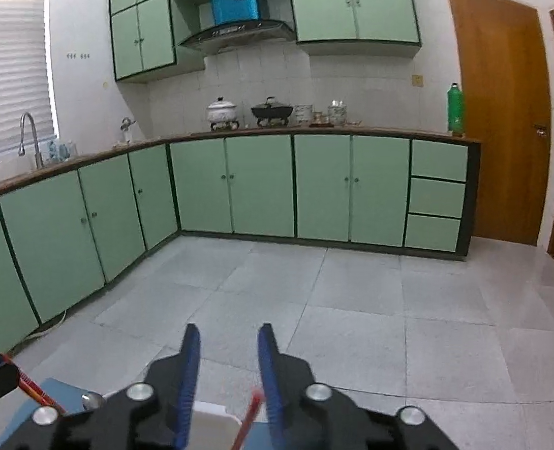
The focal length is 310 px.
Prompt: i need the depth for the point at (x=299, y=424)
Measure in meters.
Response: Depth: 0.07 m.

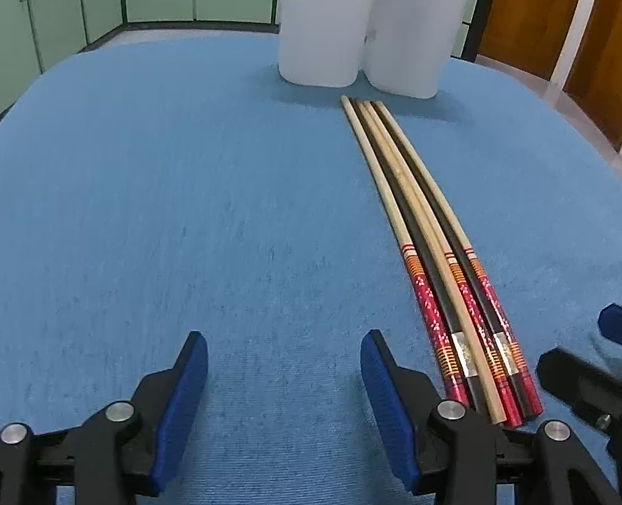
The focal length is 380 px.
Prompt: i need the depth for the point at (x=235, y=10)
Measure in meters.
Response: Depth: 1.77 m.

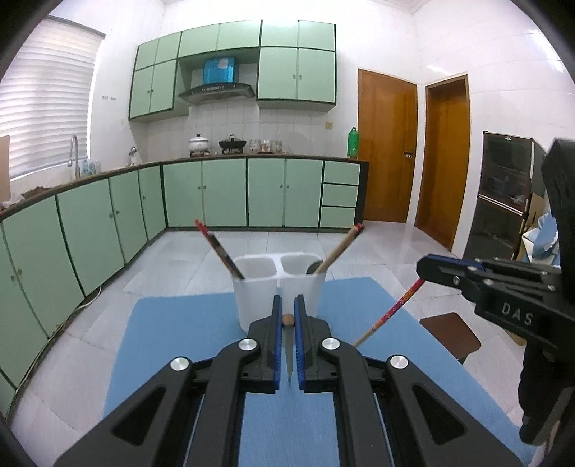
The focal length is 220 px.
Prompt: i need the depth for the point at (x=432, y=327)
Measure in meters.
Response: Depth: 0.69 m.

